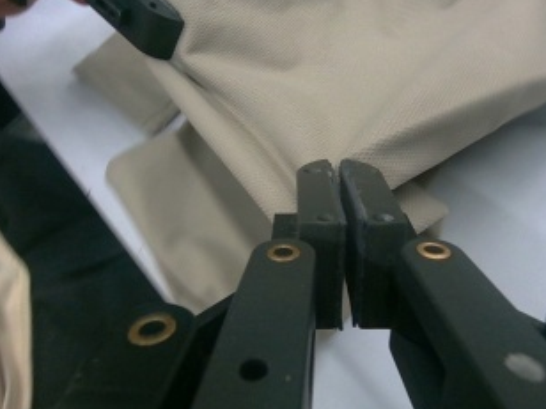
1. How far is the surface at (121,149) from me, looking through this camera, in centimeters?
The surface at (121,149) sits about 24.3 centimeters away.
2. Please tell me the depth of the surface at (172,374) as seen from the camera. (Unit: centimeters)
Roughly 5.0 centimeters from the viewpoint.
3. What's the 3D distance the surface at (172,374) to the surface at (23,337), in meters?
Straight line: 0.208 meters.
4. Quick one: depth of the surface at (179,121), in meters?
Maybe 0.233 meters.
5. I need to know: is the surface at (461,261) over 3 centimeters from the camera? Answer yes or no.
Yes
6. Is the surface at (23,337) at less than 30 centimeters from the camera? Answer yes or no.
Yes
